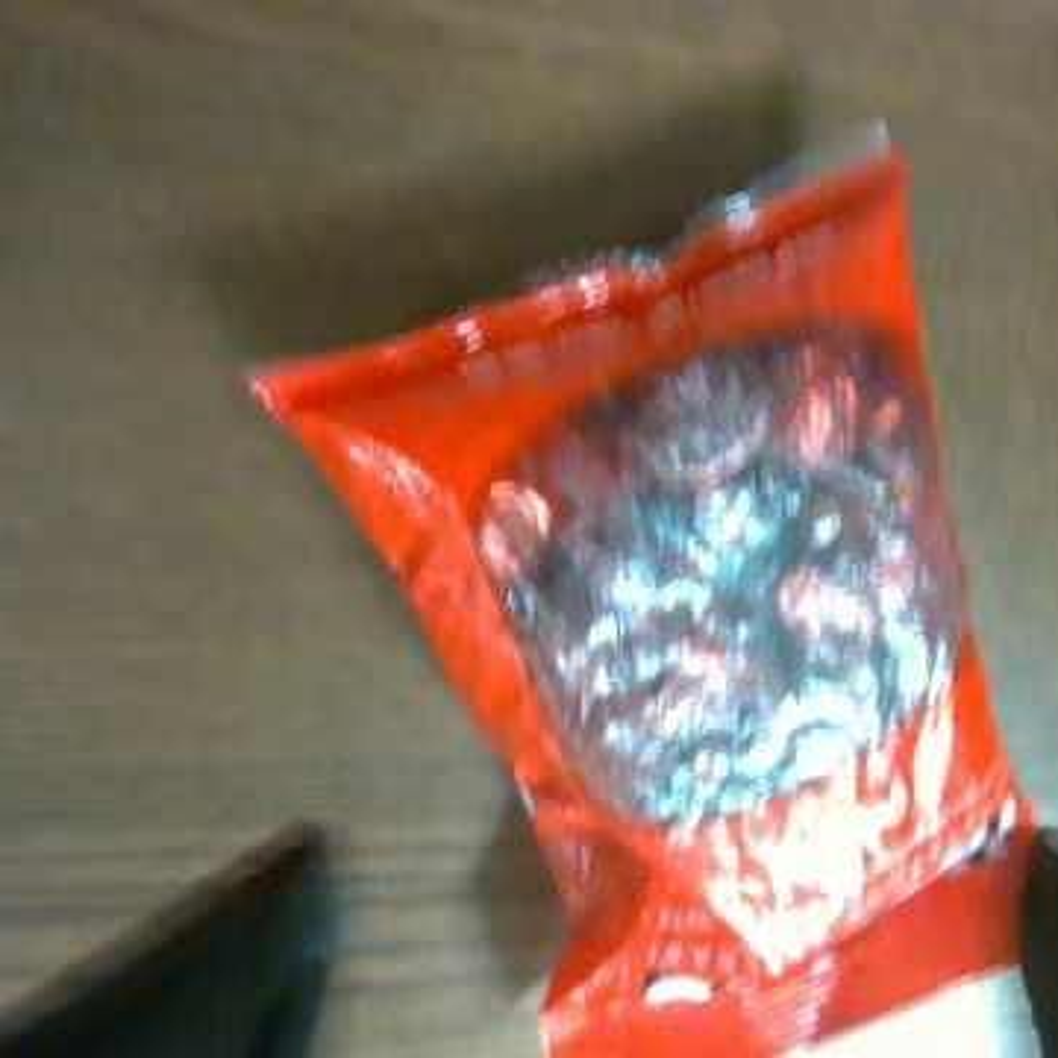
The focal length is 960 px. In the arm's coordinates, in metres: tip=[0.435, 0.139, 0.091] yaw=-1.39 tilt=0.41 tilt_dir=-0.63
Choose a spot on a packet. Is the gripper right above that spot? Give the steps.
Packet: at (630, 456)
Going straight down, the gripper lands at: (523, 632)
Offset right in the image ≈ 0.008 m
Offset up in the image ≈ 0.038 m
Image right, in the arm's axes = (cos(yaw), sin(yaw)) = (cos(-1.39), sin(-1.39)) = (0.180, -0.984)
Image up, in the arm's axes = (-sin(yaw), cos(yaw)) = (0.984, 0.180)
Move = offset right · image right + offset up · image up = 0.008 · (0.180, -0.984) + 0.038 · (0.984, 0.180) = (0.039, -0.001) m
New position = tip + move = (0.435, 0.139) + (0.039, -0.001) = (0.474, 0.138) m
Distance to move = √(0.039² + (-0.001)²) = 0.039 m
Lined up (within 0.02 m)? 0.039 ≥ 0.02, so no
